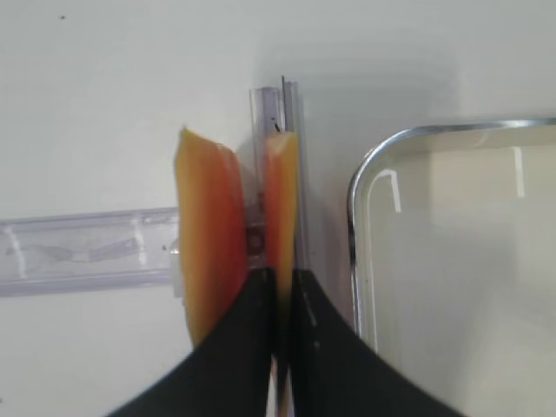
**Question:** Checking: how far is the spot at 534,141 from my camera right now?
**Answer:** About 18.0cm.

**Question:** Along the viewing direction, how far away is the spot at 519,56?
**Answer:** About 18.0cm.

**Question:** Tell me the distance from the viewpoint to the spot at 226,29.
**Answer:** About 18.1cm.

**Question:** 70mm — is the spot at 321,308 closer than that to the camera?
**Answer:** Nope.

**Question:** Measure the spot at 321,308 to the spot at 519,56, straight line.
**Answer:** About 15.0cm.

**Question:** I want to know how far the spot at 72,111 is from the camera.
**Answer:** About 18.5cm.

